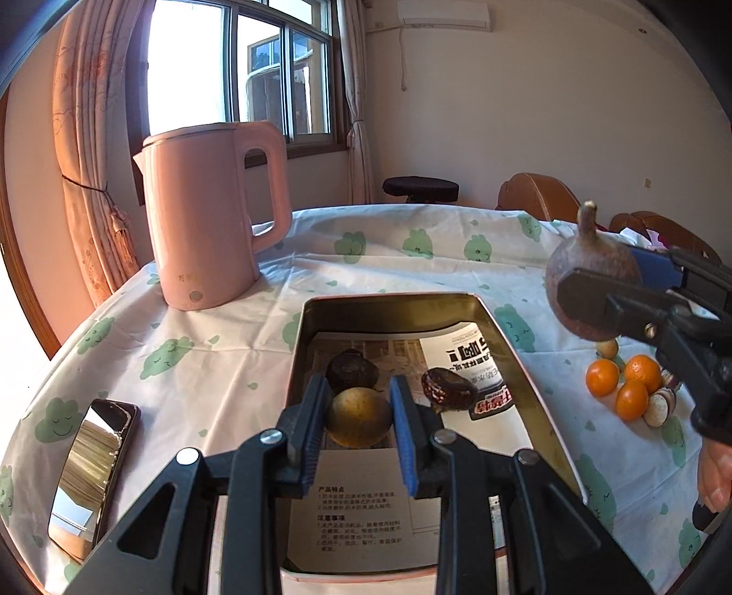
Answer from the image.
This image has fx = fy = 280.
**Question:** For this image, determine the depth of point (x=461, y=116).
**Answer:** 182cm

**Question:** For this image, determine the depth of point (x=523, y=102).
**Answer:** 152cm

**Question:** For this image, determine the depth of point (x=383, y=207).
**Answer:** 41cm

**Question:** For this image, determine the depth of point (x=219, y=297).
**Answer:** 30cm

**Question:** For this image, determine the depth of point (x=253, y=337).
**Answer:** 25cm

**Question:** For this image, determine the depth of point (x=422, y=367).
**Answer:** 22cm

